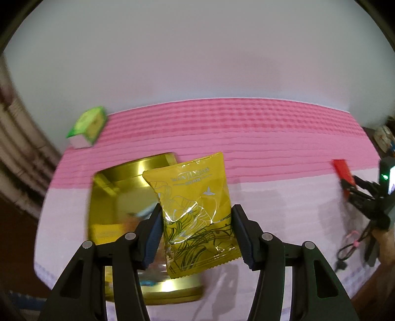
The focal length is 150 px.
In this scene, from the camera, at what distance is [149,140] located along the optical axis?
0.357 m

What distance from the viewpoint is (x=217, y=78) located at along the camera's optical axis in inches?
15.36

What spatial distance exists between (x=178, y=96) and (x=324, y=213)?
1.619 feet

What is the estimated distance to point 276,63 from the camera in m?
0.329

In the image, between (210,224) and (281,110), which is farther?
(281,110)

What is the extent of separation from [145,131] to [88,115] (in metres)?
0.223

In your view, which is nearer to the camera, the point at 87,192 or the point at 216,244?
the point at 216,244

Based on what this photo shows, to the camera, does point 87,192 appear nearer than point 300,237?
No

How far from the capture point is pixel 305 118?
36.0 cm

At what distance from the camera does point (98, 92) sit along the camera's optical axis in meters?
0.390

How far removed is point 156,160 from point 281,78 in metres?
0.446

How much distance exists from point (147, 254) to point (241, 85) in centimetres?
47.6

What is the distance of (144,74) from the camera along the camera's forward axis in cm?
36.8

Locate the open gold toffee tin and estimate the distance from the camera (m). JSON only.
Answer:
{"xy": [116, 197], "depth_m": 0.269}

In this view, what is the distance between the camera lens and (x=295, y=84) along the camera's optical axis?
1.229ft

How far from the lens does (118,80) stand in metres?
0.370

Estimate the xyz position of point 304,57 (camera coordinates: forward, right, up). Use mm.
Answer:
(290, 335, 344)

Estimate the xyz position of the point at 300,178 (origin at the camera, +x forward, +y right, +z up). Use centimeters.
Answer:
(25.7, 20.7, -2.2)
